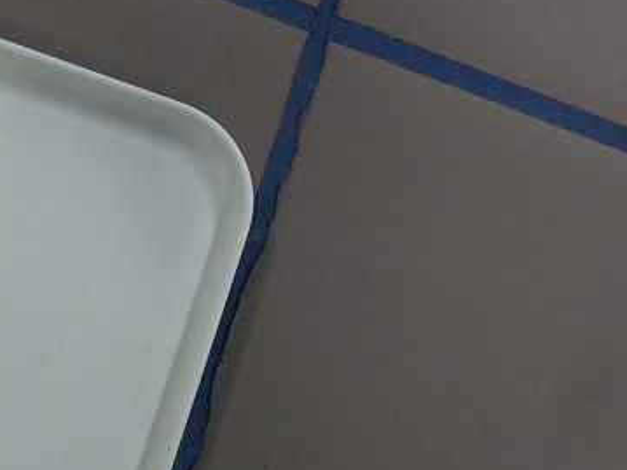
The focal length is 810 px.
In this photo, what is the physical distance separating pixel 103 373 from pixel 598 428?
0.191m

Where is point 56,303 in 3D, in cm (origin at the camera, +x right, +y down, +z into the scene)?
(-8.9, 2.4, 28.2)

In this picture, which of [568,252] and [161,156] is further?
[568,252]

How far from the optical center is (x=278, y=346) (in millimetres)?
297

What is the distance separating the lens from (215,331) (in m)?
0.281

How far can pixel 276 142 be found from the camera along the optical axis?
0.302m

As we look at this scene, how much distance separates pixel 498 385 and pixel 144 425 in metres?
0.135

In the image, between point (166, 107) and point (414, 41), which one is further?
point (414, 41)

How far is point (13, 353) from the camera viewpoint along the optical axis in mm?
278

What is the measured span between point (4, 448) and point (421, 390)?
0.151 meters

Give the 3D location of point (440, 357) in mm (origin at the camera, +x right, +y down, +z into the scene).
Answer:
(49, 47, 307)

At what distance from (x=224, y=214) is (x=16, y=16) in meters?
0.099

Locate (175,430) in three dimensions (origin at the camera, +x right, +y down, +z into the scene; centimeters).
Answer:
(-4.8, 6.7, 27.6)

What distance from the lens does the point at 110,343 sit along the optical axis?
284mm

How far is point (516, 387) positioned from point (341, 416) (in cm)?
7.0

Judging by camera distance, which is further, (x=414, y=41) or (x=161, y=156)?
(x=414, y=41)

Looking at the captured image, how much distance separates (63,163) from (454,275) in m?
0.149

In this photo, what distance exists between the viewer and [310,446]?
296 millimetres

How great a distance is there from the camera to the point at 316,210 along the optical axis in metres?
0.303

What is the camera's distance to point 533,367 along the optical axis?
12.33 inches

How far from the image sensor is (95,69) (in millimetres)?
293
